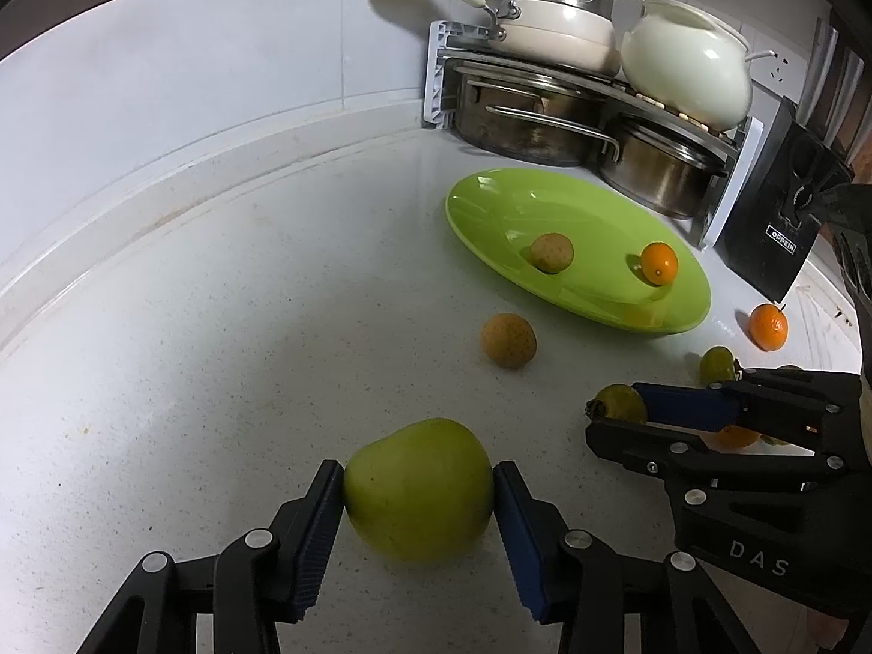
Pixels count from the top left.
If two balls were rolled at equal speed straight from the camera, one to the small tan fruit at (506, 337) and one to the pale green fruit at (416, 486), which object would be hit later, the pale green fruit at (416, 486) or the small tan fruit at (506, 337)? The small tan fruit.
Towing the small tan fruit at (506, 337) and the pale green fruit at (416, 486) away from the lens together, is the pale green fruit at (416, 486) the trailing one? Yes.
